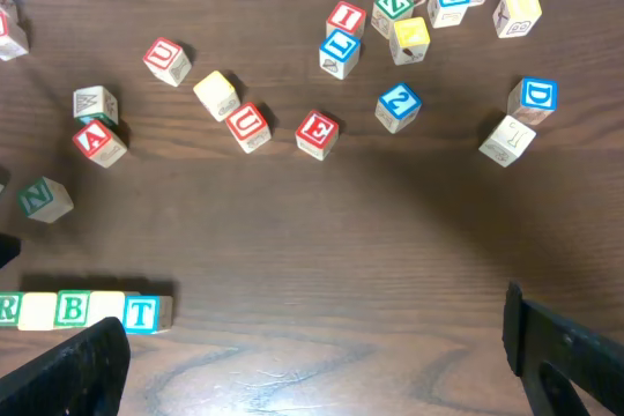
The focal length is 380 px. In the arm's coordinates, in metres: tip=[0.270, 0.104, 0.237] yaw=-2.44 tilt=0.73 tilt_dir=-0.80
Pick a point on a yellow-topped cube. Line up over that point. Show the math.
Yellow-topped cube: at (408, 42)
Going straight down, the gripper lands at: (325, 327)
Offset right in the image ≈ 0.081 m
Offset up in the image ≈ 0.265 m
Image right, in the arm's axes = (cos(yaw), sin(yaw)) = (cos(-2.44), sin(-2.44)) = (-0.764, -0.645)
Image up, in the arm's axes = (-sin(yaw), cos(yaw)) = (0.645, -0.764)
Move = offset right × image right + offset up × image up = 0.081 × (-0.764, -0.645) + 0.265 × (0.645, -0.764) = (0.109, -0.255) m
Goal = tip + move = (0.270, 0.104) + (0.109, -0.255) = (0.379, -0.151) m
Length of the move = √(0.109² + (-0.255)²) = 0.277 m
Lined up before moving (within 0.02 m)? 0.277 ≥ 0.02, so no
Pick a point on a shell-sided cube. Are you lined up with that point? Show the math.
Shell-sided cube: at (215, 93)
Going straight down, the gripper lands at: (325, 327)
Offset right in the image ≈ -0.104 m
Offset up in the image ≈ 0.213 m
Image right, in the arm's axes = (cos(yaw), sin(yaw)) = (cos(-2.44), sin(-2.44)) = (-0.764, -0.645)
Image up, in the arm's axes = (-sin(yaw), cos(yaw)) = (0.645, -0.764)
Move = offset right × image right + offset up × image up = -0.104 × (-0.764, -0.645) + 0.213 × (0.645, -0.764) = (0.217, -0.096) m
Goal = tip + move = (0.270, 0.104) + (0.217, -0.096) = (0.487, 0.008) m
Length of the move = √(0.217² + (-0.096)²) = 0.237 m
Lined up (within 0.02 m)? 0.237 ≥ 0.02, so no
